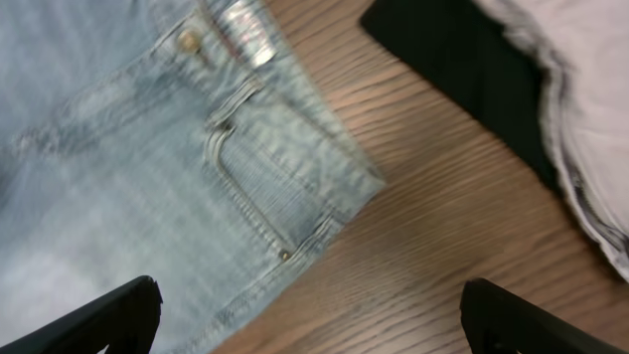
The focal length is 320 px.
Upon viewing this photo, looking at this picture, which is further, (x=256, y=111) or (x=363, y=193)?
(x=256, y=111)

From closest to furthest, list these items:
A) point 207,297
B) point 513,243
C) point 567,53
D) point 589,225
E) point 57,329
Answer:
1. point 57,329
2. point 567,53
3. point 589,225
4. point 513,243
5. point 207,297

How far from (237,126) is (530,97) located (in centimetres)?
21.4

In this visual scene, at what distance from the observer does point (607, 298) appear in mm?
235

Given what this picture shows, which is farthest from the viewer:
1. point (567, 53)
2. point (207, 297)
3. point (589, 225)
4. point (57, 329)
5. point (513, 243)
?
point (207, 297)

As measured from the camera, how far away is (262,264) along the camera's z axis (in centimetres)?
26.6

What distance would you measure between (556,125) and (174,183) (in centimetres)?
28.6

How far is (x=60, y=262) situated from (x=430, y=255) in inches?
12.88

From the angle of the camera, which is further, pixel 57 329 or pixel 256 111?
pixel 256 111

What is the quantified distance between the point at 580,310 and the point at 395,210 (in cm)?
15.2

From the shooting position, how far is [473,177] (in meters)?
0.24

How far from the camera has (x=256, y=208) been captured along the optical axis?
0.867 feet

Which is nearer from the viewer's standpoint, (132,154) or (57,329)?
(57,329)

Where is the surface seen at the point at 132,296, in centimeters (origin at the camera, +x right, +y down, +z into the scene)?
(-4.6, 3.0, 8.0)

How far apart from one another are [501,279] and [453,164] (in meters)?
0.09

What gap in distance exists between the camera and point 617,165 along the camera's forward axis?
0.20 meters

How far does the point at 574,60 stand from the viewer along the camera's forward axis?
19.2 cm

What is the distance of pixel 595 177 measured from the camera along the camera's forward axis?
20.3 cm

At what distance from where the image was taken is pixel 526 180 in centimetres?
23.7

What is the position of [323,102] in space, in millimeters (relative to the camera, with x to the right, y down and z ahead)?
(7, -58, 252)

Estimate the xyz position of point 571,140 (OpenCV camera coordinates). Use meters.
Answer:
(0.163, -0.023, 0.204)

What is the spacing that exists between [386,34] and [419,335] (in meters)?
0.23

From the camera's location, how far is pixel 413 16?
23.4 centimetres
